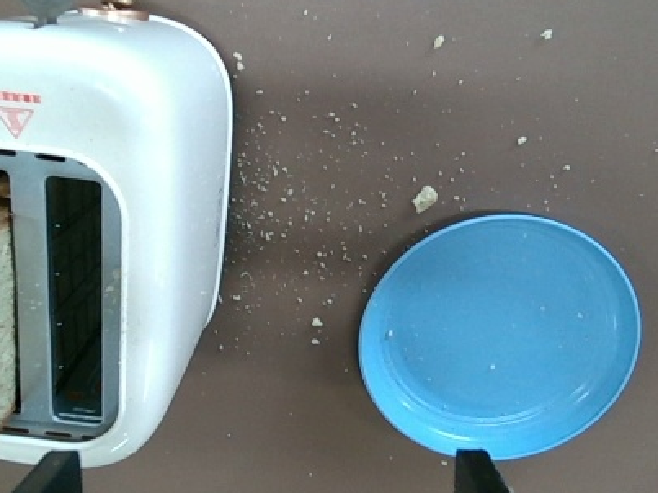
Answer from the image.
Looking at the image, is the blue plate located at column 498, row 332 situated on the gripper's left or right? Reply in plain English.
The side of the gripper that the blue plate is on is the right.
What's the lateral misalignment of the toaster relative to the jaws? Reply in plain English.
The horizontal offset in the image from the tool tip to the toaster is 7.7cm left.
How much higher or lower than the tool line is the toaster, as seen by the wrist camera? Reply in plain English.
Seen from the wrist camera, the toaster sits off the gripper axis vertically, at 10.3cm up.
Tell me the distance from the viewpoint to the toaster. Reply in plain English.
From the lens, the toaster is about 26.2cm away.
if the hand moves 20cm straight ahead, does it still fall short of the blue plate
yes
